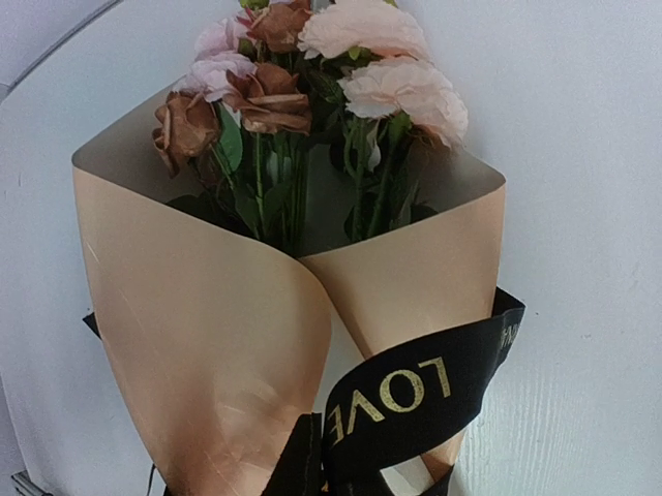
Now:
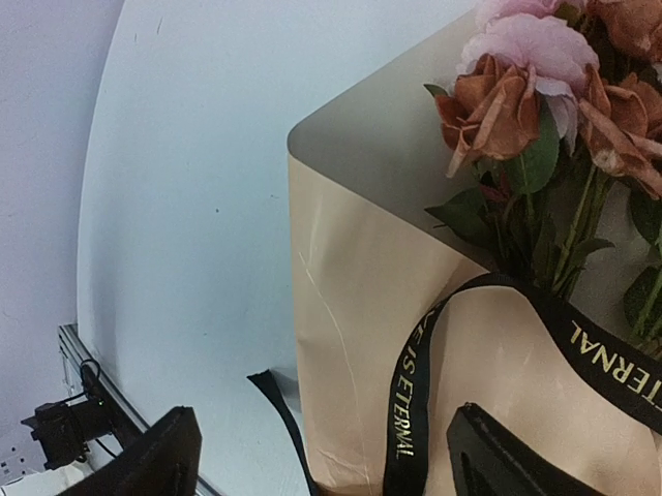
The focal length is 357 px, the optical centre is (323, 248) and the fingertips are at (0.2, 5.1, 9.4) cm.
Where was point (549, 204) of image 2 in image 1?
[247, 173]
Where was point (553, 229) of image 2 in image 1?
[247, 189]
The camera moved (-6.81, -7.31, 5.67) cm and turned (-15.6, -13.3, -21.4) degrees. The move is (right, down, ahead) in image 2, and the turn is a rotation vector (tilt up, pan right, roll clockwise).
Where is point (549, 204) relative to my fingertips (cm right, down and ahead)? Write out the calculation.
Same point in image 1: (247, 173)
Lens distortion: too large to triangulate
Estimated depth ≈ 13.7 cm
Right of the camera ≈ 10.1 cm
Down from the camera ≈ -2.0 cm
From the fingertips = (right, down, depth) - fingertips = (10.1, -2.0, 13.7) - (0.2, 5.1, 9.4) = (9.9, -7.1, 4.3) cm
Between the fingers? no
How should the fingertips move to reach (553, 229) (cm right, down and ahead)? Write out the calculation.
Same point in image 1: (247, 189)
Lens distortion: too large to triangulate
Estimated depth ≈ 14.0 cm
Right of the camera ≈ 10.5 cm
Down from the camera ≈ -0.9 cm
From the fingertips = (right, down, depth) - fingertips = (10.5, -0.9, 14.0) - (0.2, 5.1, 9.4) = (10.3, -6.0, 4.6) cm
Between the fingers? no
